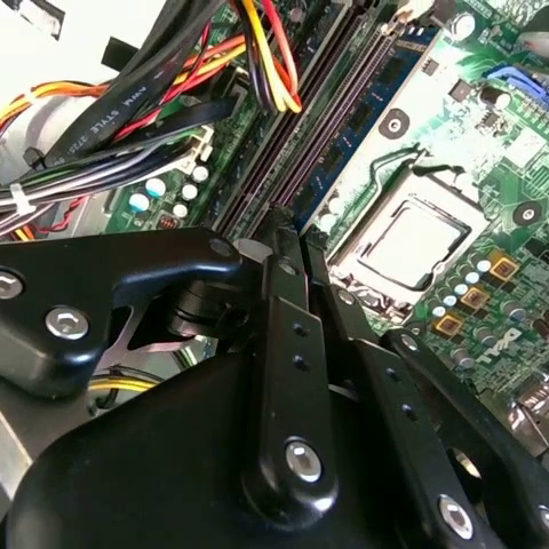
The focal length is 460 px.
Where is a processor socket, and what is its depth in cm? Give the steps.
Position in the image: (422, 223)
Endpoints: (368, 287), (453, 188)
Span in pixels = √((453 - 368)² + (287 - 188)²) = 130 px
Actual span ≈ 5.5 cm
Depth = focal length × actual span / span in pixels = 460 × 5.5 / 130 = 19.5 cm
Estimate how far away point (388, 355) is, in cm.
10.1
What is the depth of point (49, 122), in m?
0.19
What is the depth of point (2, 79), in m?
0.18
